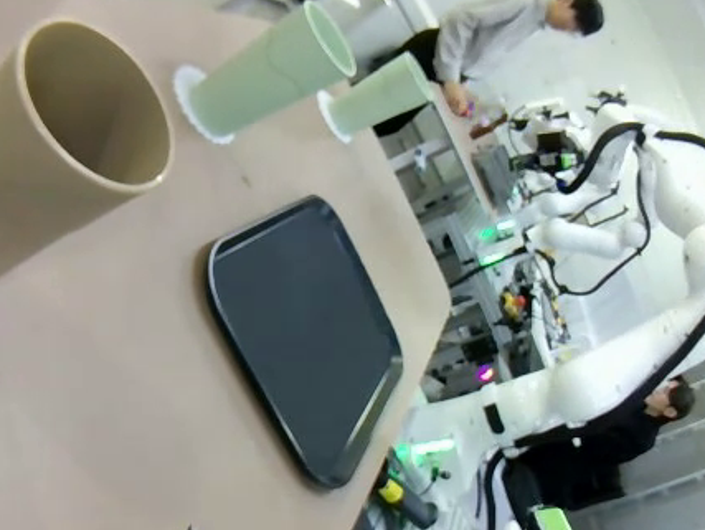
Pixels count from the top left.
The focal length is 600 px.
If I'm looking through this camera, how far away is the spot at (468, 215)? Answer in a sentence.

The distance between the camera and the spot at (468, 215) comes out to 2.72 metres.

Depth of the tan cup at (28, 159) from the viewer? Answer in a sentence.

The camera sees the tan cup at (28, 159) at a depth of 0.20 metres.

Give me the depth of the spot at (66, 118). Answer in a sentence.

The distance from the camera to the spot at (66, 118) is 0.27 metres.

